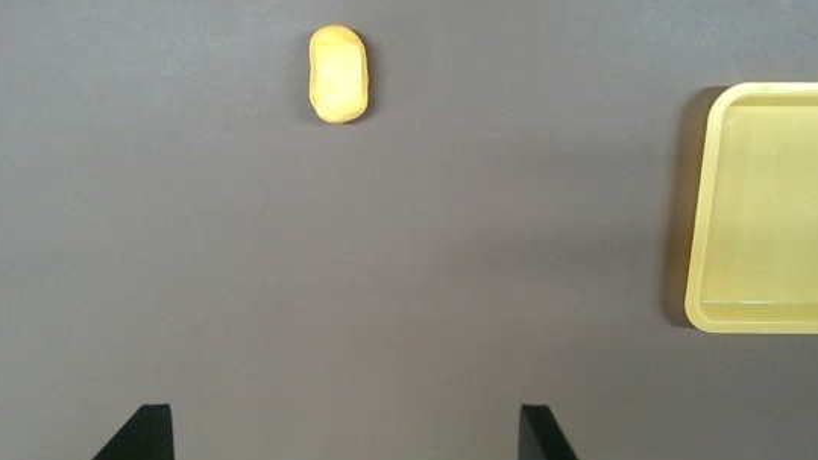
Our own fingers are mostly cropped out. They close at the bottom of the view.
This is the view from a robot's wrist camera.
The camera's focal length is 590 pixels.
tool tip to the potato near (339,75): 0.43 m.
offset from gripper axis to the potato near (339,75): 0.03 m to the left, 0.16 m up.
